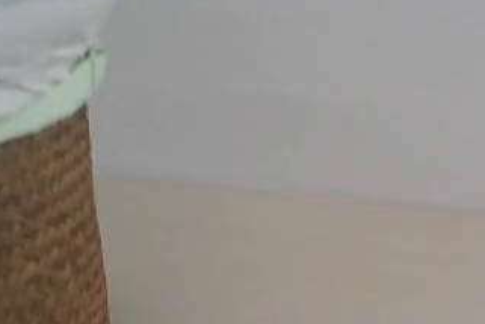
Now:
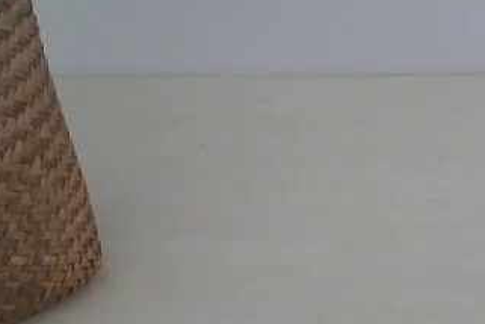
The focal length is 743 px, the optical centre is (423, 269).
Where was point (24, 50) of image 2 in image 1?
[76, 167]
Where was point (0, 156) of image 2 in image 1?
[36, 261]
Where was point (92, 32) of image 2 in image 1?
[129, 138]
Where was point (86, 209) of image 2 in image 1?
[103, 312]
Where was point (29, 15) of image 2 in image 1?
[85, 137]
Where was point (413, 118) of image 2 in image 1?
[420, 251]
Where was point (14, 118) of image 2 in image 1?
[55, 227]
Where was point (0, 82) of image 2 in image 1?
[49, 195]
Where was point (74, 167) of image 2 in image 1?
[100, 273]
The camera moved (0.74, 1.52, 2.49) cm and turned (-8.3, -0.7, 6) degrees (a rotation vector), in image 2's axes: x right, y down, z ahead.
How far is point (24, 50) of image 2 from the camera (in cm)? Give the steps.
Match in image 1: (76, 167)
Lens distortion: too large to triangulate
Estimated depth ≈ 37.7 cm
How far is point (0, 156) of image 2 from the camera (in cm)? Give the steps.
Match in image 1: (36, 261)
Lens distortion: too large to triangulate
Estimated depth ≈ 37.4 cm
